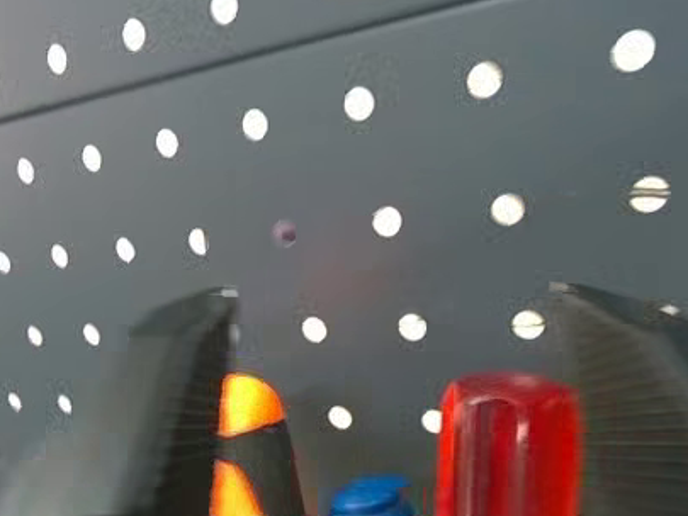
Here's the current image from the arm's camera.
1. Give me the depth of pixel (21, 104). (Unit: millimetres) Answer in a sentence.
The distance between the lens and pixel (21, 104) is 176 millimetres.
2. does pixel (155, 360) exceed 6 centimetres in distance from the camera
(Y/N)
Y
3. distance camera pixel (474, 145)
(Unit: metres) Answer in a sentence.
The camera sees pixel (474, 145) at a depth of 0.131 metres.
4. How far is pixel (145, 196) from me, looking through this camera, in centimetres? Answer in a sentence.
The z-distance from the camera to pixel (145, 196) is 17.2 centimetres.
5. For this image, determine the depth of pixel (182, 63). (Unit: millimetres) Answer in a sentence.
Measured from the camera, pixel (182, 63) is 152 millimetres away.
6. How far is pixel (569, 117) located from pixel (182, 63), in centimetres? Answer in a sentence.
The actual distance between pixel (569, 117) and pixel (182, 63) is close to 8.6 centimetres.
